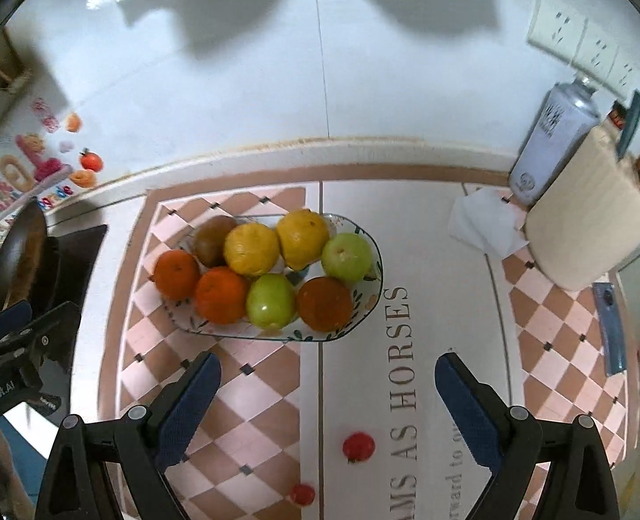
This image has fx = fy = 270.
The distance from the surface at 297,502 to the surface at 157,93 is 531 mm.
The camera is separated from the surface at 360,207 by 376 mm.
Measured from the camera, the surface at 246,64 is 270 mm away.
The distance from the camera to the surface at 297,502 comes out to 195 mm.
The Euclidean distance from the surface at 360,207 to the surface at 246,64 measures 252 mm.
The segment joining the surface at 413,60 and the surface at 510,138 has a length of 221 mm.
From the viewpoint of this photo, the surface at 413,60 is 261 mm away.
